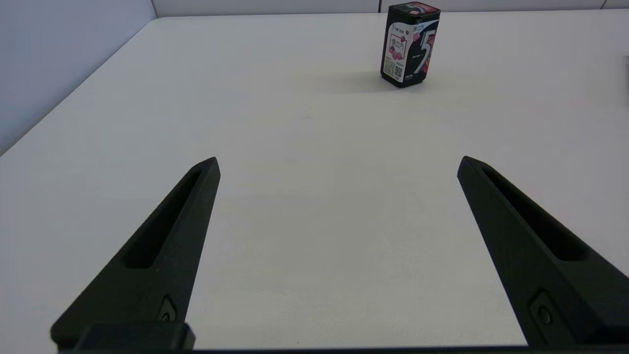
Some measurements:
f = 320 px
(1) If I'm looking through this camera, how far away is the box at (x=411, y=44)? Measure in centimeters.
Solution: 32.4 centimeters
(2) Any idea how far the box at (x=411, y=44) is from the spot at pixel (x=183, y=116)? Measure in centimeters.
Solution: 24.5 centimeters
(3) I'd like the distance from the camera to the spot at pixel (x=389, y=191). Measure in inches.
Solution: 9.5 inches
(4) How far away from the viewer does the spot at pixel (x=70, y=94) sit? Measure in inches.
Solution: 14.5 inches
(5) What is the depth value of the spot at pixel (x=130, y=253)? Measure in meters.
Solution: 0.076 meters
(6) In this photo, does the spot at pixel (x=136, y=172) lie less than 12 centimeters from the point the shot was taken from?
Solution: Nope
